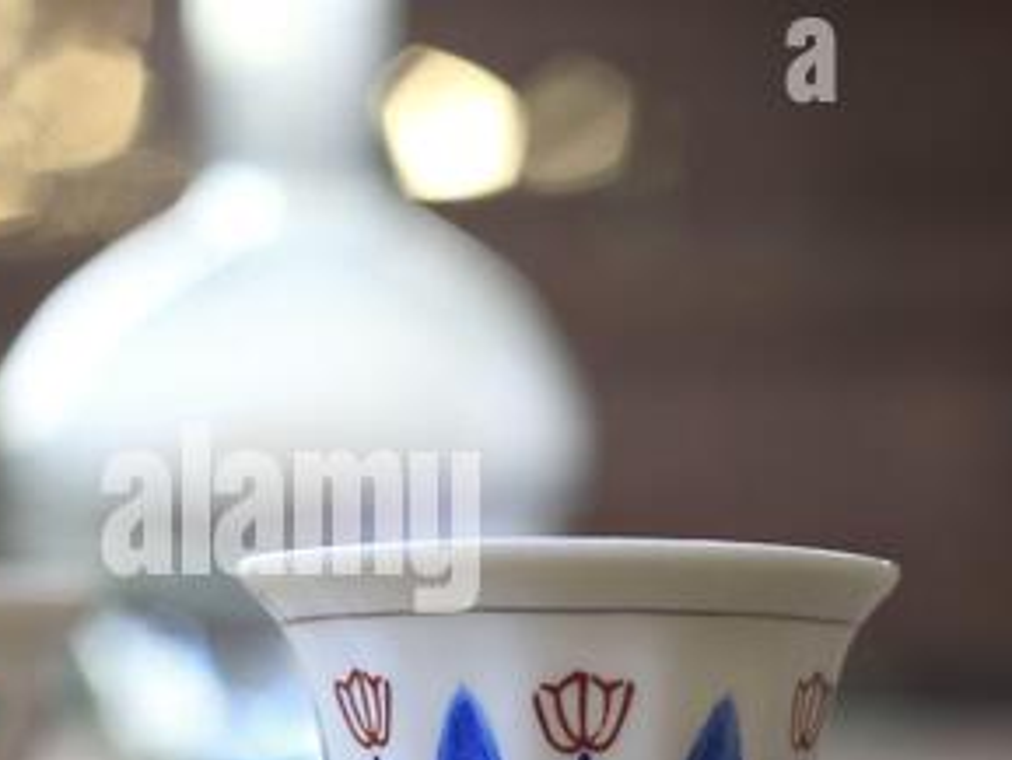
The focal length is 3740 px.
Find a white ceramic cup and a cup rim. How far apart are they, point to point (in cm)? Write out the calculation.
White ceramic cup: pixel (569, 737), depth: about 36.8 cm
Cup rim: pixel (579, 579), depth: about 36.3 cm
Difference across the image: about 1.6 cm
Depth difference = 36.8 - 36.3 = 0.5 cm
Total distance = sqrt(difference across the image^2 + depth difference^2) = sqrt(1.6^2 + 0.5^2) = 1.7 cm
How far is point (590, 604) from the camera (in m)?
0.36
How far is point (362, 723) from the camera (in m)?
0.38
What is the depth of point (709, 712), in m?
0.37
